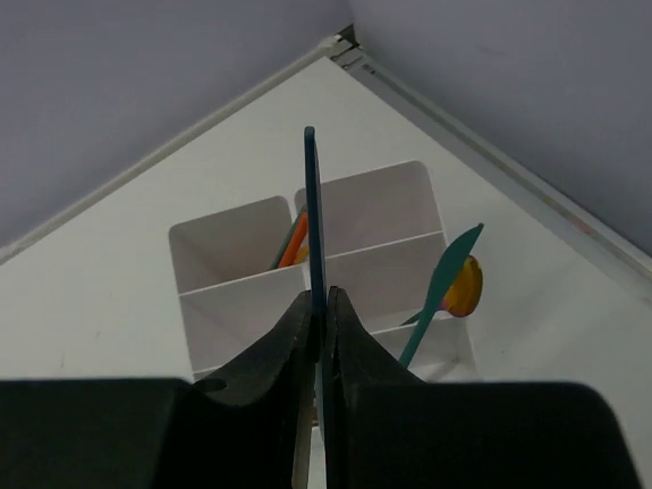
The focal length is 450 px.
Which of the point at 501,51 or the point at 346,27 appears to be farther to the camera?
the point at 346,27

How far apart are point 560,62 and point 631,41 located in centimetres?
6.6

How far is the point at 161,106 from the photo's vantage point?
0.576 m

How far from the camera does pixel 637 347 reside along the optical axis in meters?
0.323

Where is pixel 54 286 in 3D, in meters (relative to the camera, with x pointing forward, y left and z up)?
(0.513, 0.307, -0.048)

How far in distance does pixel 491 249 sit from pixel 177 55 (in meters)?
0.429

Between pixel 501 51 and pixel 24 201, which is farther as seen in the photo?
pixel 24 201

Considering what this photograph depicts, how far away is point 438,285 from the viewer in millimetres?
263

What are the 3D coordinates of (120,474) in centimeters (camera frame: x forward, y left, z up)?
(3.0, 1.4, -1.6)

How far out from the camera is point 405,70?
22.63 inches

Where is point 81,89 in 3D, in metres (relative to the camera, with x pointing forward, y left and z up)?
(0.513, 0.278, 0.177)

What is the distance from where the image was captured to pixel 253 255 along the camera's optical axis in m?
0.356

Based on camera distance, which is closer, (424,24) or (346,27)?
(424,24)

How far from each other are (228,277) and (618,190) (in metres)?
0.343

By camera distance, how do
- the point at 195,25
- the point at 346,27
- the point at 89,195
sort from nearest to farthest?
the point at 195,25
the point at 89,195
the point at 346,27

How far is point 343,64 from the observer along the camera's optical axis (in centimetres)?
60.9

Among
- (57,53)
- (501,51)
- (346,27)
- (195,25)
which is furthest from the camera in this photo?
(346,27)

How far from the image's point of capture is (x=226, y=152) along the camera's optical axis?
55.6 centimetres

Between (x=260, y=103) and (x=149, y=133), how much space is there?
0.495ft

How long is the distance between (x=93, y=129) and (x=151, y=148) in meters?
0.075

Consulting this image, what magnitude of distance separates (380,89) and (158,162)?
0.983 ft

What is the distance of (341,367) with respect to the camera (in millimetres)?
84

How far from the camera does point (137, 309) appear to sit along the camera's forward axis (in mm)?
465
